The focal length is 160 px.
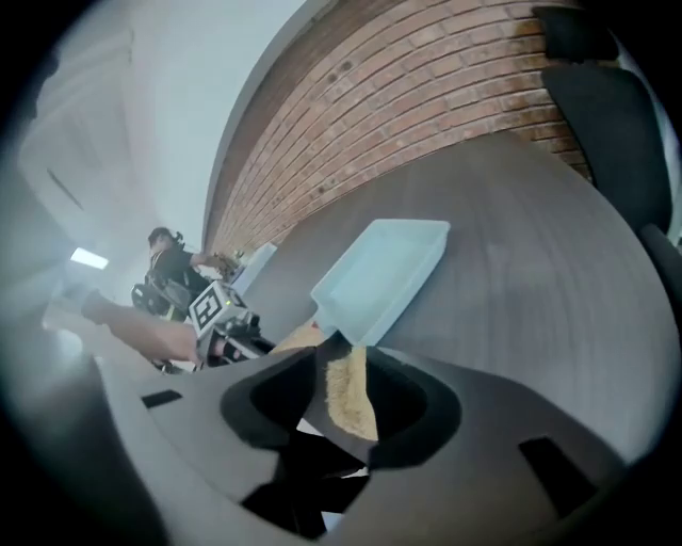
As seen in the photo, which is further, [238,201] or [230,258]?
[230,258]

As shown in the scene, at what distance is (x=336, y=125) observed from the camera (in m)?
0.527

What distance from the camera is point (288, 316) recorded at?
364 millimetres

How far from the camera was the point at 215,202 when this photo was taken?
128.2 cm

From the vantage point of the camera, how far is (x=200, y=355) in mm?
161

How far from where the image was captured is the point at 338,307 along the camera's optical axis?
10.68 inches

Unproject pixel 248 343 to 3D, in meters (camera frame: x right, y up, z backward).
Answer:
(-0.127, -0.106, -0.199)

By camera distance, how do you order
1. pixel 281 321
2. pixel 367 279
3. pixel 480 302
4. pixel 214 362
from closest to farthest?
1. pixel 480 302
2. pixel 214 362
3. pixel 367 279
4. pixel 281 321

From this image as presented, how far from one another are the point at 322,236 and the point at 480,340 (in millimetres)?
525

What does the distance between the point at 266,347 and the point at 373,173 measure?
730mm

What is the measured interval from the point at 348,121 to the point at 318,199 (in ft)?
1.457

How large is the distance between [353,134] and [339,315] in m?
0.677

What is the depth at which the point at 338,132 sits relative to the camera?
0.551 meters

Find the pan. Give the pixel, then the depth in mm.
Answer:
(384, 272), 257 mm

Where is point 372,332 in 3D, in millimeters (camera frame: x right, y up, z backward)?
(37, -71, -172)

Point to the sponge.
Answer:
[348,400]

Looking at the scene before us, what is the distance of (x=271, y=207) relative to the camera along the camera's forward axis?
1.068 metres

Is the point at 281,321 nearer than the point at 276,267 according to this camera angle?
Yes

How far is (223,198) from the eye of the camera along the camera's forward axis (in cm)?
119.7
